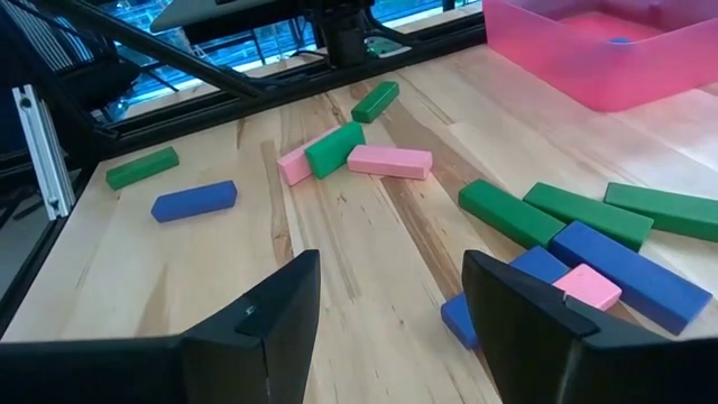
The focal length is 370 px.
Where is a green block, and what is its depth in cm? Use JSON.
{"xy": [530, 226], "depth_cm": 23.9}
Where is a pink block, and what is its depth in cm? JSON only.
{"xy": [405, 163], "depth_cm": 31.6}
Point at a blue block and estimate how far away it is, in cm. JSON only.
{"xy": [662, 295], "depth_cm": 18.7}
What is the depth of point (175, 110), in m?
0.500
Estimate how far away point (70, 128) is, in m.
0.429
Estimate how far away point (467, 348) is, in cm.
19.9
